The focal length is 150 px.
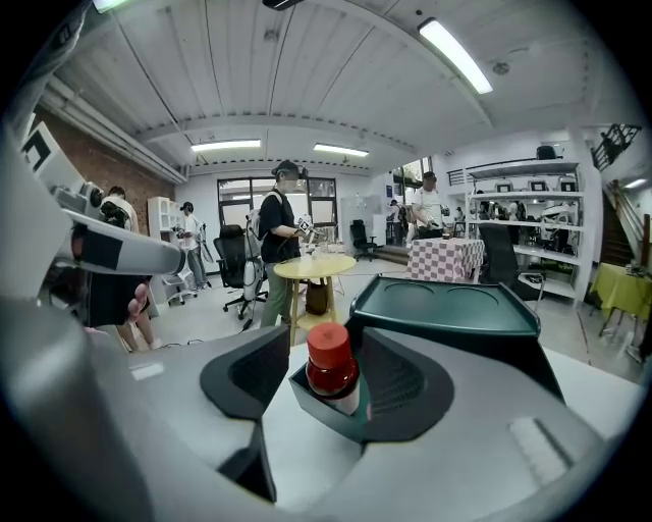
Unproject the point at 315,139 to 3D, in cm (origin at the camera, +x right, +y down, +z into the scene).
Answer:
(-18.2, -250.1, 282.5)

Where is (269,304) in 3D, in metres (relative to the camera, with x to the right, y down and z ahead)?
(-0.470, 0.417, 1.256)

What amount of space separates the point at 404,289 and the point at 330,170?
489.3 cm

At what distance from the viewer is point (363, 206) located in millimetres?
4451

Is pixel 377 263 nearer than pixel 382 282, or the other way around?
pixel 382 282

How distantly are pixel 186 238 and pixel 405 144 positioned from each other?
16.897 feet

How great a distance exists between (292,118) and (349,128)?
42.87 inches

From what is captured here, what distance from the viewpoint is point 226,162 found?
325.8cm

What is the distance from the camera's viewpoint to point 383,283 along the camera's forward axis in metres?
0.276

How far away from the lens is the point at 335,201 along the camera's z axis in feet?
15.852

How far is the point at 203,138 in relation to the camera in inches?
78.69

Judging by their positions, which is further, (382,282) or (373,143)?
(373,143)

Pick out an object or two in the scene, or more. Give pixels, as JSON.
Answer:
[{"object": "small bottle", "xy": [330, 365]}]

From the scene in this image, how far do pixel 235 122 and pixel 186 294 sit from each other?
3001mm

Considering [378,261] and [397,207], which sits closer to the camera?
[378,261]

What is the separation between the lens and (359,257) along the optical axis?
4.344 metres

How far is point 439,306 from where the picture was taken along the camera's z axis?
7.12 inches

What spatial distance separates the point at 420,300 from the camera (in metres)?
0.205
